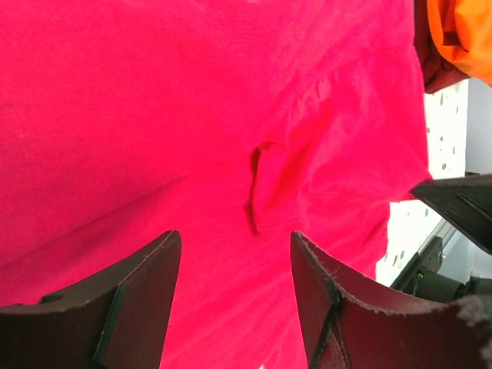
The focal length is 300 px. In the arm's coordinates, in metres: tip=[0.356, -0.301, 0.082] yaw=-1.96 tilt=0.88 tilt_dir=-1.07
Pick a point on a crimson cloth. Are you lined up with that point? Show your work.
Crimson cloth: pixel (236, 124)
Where the gripper would land if lowered vertically: (178, 208)
Offset right in the picture ≈ 0.043 m
Offset up in the picture ≈ 0.054 m
Picture right, in the arm's axes = (cos(yaw), sin(yaw)) = (cos(-1.96), sin(-1.96)) = (-0.379, -0.925)
Picture up, in the arm's axes = (-sin(yaw), cos(yaw)) = (0.925, -0.379)
Move = offset right × picture right + offset up × picture up = 0.043 × (-0.379, -0.925) + 0.054 × (0.925, -0.379) = (0.034, -0.060) m
Goal = tip + move = (0.356, -0.301) + (0.034, -0.060) = (0.390, -0.361) m
Distance to move = √(0.034² + (-0.060)²) = 0.069 m
Lined up (within 0.02 m)? 0.069 ≥ 0.02, so no
